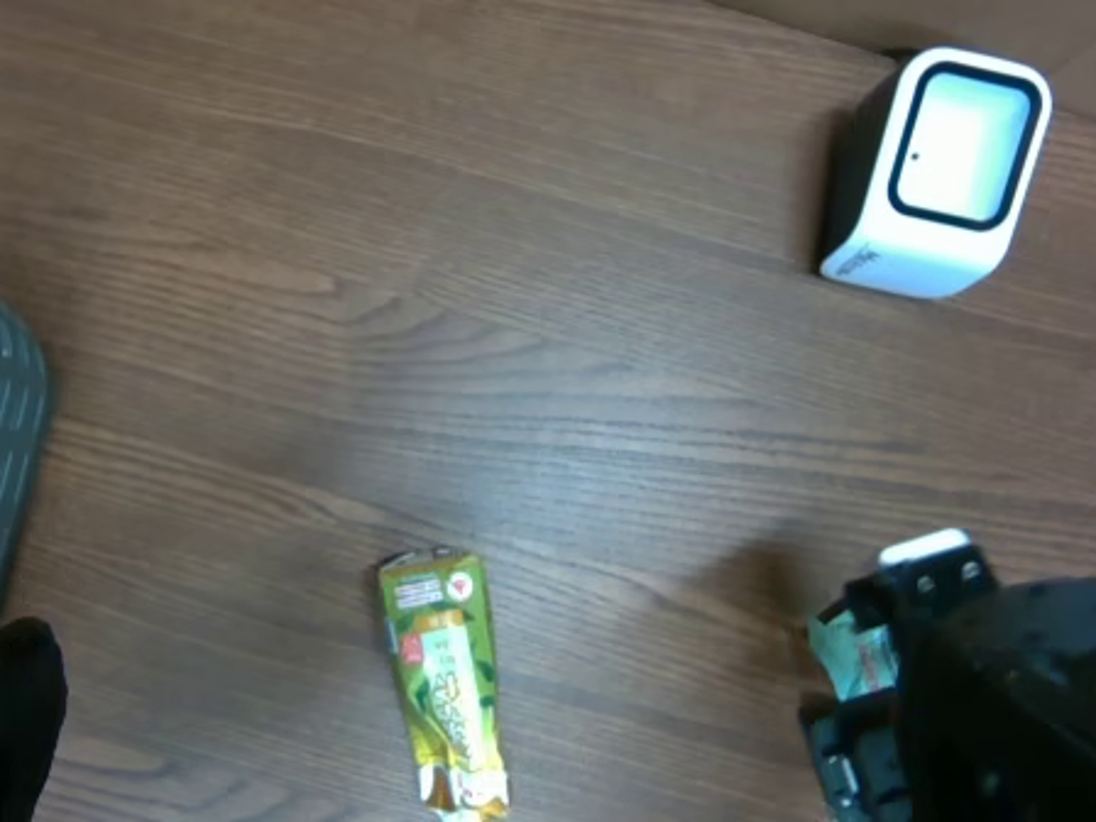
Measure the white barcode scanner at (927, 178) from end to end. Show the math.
True span ≈ 13.8 cm
Opposite edges: (893, 292), (967, 52)
Apparent span = √((967 - 893)² + (292 - 52)²) = 251 px
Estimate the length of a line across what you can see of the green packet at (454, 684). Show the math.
True span ≈ 4.9 cm
Opposite edges: (400, 693), (494, 679)
Apparent span = √((494 - 400)² + (693 - 679)²) = 95 px
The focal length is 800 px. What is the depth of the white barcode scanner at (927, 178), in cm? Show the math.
Distance = focal length · true span / apparent span = 800 · 13.8 / 251 = 44.0 cm
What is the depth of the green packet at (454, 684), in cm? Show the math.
Distance = focal length · true span / apparent span = 800 · 4.9 / 95 = 41.3 cm
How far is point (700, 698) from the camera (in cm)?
45.8
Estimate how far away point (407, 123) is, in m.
0.496
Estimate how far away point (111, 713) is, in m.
0.431
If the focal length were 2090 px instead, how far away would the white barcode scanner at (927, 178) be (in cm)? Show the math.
Distance = focal length · true span / apparent span = 2090 · 13.8 / 251 = 114.9 cm
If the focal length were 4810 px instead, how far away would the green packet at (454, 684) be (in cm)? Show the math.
Distance = focal length · true span / apparent span = 4810 · 4.9 / 95 = 248.1 cm
